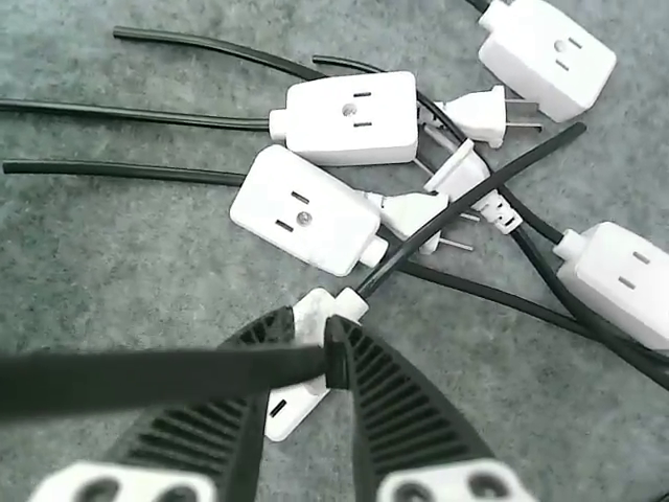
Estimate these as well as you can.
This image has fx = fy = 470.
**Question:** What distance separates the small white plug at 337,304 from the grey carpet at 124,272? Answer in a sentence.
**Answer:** The grey carpet at 124,272 lies at a distance from the small white plug at 337,304 of about 8.2 cm.

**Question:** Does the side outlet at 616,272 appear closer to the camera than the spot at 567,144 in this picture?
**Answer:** yes

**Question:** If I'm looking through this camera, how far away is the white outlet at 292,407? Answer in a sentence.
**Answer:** The white outlet at 292,407 has a depth from the camera of 16.2 cm.

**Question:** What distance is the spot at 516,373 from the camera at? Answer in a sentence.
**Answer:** In this image, the depth of the spot at 516,373 is roughly 18.3 cm.

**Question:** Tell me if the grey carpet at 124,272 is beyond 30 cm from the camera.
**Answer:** no

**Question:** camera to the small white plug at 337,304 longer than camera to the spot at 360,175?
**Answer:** no

